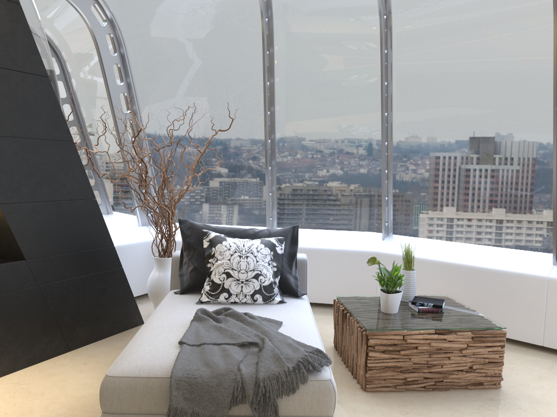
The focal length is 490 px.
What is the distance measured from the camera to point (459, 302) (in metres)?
3.90

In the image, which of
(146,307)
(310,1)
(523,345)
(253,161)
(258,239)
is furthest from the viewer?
(253,161)

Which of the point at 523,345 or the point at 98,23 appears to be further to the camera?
the point at 98,23

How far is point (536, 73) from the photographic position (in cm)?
404

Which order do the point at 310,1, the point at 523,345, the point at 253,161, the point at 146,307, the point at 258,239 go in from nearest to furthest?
the point at 258,239 → the point at 523,345 → the point at 310,1 → the point at 146,307 → the point at 253,161

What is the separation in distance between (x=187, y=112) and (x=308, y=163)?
1.42m

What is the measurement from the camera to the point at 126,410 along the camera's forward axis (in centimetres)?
239

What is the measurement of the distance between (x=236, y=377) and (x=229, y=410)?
19cm

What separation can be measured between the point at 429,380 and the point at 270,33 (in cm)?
346

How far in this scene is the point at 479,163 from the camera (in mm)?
4576

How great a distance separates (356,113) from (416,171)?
2.79ft

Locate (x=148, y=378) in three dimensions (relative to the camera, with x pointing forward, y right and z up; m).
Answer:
(2.40, -0.63, -0.83)

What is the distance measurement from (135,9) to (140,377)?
3856mm

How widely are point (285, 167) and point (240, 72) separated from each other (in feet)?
3.62

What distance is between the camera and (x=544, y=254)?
444cm

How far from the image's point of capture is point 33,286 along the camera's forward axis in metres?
3.46

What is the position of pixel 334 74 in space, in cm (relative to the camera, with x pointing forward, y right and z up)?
(496, 56, 134)

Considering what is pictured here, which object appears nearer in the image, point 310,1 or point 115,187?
point 310,1

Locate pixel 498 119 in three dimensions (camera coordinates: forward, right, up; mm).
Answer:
(4342, 1931, 782)

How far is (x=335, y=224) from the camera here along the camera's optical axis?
555cm

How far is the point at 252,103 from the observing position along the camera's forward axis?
5.19 metres

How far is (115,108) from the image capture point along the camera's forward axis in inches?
204

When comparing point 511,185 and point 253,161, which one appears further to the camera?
point 253,161
